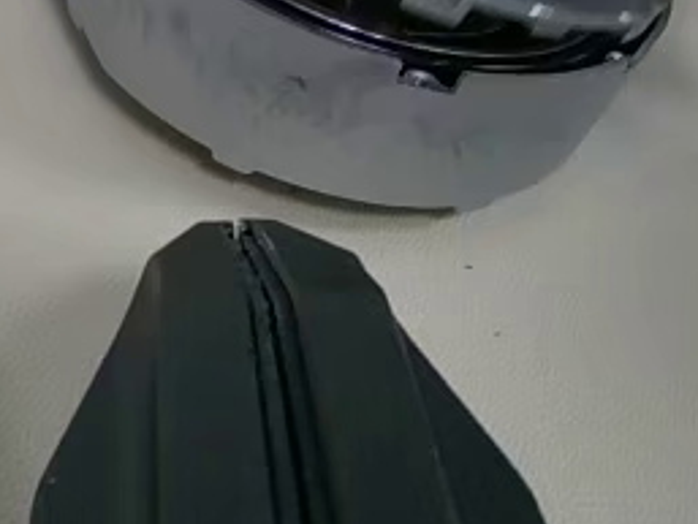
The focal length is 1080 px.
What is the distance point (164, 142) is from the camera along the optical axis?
0.452 feet

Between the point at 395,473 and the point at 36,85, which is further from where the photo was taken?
the point at 36,85

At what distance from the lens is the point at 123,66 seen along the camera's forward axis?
133mm

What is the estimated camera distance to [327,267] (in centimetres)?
8.3

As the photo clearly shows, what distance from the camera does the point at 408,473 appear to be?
65mm

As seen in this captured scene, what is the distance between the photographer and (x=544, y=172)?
15.0 centimetres

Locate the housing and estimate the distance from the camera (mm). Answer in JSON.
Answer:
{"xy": [324, 71], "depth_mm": 124}

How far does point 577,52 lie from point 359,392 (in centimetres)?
7.5

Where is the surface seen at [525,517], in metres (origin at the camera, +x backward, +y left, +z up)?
(-0.068, -0.010, -0.015)

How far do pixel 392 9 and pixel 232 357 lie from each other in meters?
0.063

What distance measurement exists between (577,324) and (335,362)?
8.2 centimetres

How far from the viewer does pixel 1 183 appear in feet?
0.406

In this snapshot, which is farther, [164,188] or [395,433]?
[164,188]

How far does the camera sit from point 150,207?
131mm

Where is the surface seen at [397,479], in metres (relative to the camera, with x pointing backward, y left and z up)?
(-0.065, -0.003, -0.012)

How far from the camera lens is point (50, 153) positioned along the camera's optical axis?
130mm
